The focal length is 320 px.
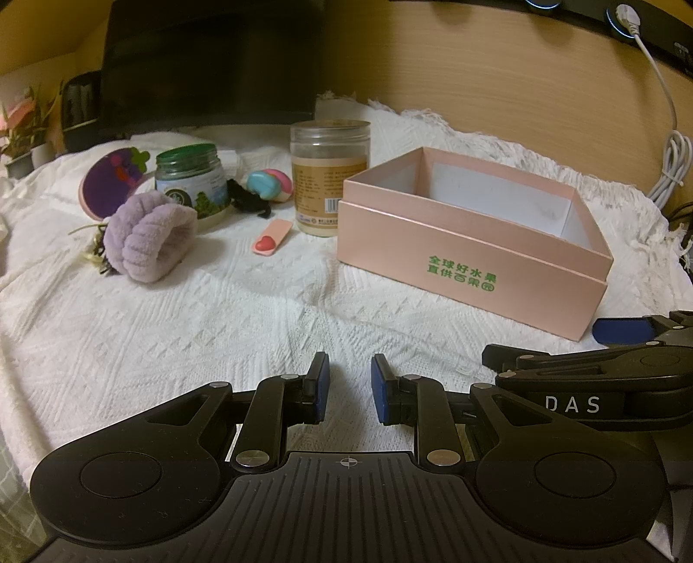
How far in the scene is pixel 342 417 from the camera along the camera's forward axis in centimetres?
14.9

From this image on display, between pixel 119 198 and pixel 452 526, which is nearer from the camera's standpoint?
pixel 452 526

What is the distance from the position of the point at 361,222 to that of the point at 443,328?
98 millimetres

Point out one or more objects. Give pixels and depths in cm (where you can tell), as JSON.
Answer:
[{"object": "white cable", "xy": [669, 143]}, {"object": "taller clear jar", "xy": [329, 171]}, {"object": "green-lidded jar", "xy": [193, 186], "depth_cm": 28.3}, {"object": "round purple plush", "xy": [111, 184], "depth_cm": 31.1}, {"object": "red heart", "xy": [271, 236], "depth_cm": 28.8}, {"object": "black hair tie", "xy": [249, 202]}]

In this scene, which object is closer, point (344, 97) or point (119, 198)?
point (119, 198)

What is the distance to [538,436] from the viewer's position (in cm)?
6.1

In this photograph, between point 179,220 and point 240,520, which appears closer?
point 240,520

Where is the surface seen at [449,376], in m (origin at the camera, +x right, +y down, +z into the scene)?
(0.056, 0.049, 0.169)

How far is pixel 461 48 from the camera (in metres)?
0.362

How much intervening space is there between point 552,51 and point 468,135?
0.644ft

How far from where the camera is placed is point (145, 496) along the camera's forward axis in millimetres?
42

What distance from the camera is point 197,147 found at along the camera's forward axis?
0.964ft

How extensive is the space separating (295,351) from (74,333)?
6.87 inches

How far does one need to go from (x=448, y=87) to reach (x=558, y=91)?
0.552 ft

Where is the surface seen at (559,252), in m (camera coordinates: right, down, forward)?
(0.132, -0.023, 0.172)

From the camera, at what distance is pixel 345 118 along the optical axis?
443 mm

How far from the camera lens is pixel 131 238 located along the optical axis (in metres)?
0.204

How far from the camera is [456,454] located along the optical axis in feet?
0.202
